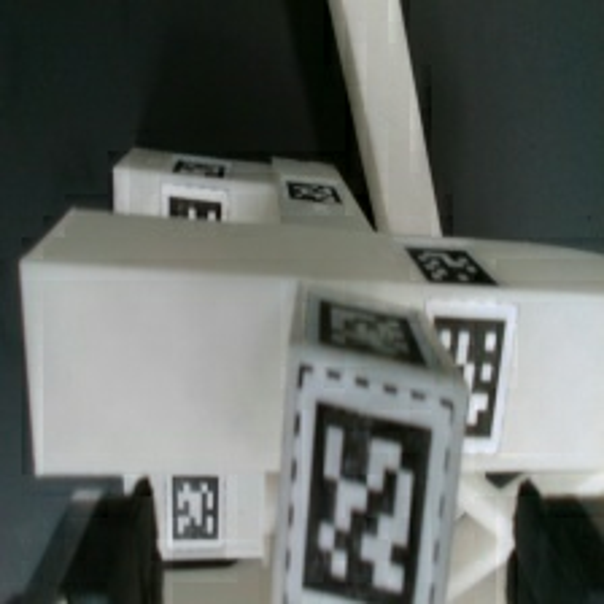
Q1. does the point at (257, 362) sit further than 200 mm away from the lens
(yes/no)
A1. No

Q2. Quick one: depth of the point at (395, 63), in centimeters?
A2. 16.3 cm

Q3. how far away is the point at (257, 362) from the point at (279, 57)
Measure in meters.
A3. 0.107 m

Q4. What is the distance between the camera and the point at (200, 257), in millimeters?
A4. 105 mm

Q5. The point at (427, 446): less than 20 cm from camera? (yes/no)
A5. Yes

